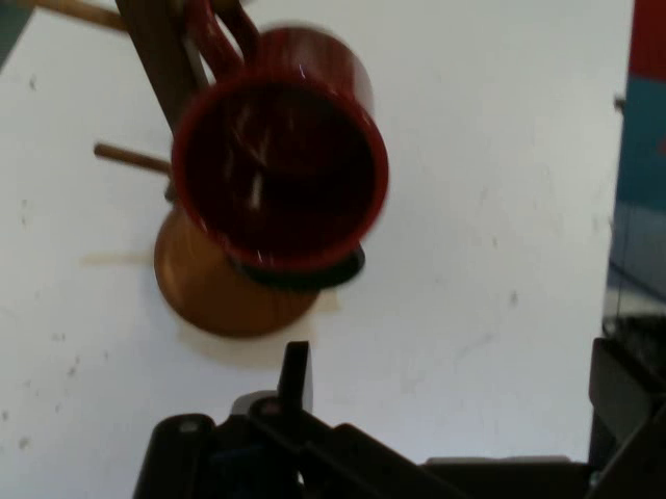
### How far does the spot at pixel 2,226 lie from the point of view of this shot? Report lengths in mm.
555 millimetres

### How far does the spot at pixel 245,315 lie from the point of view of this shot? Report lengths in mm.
506 millimetres

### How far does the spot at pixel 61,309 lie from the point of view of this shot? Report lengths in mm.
521 millimetres

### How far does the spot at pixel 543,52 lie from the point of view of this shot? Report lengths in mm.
620 millimetres

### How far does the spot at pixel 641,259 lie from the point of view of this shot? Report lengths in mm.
1071 millimetres

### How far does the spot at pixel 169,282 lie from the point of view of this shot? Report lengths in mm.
515 millimetres

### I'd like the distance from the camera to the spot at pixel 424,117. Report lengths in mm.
593 millimetres

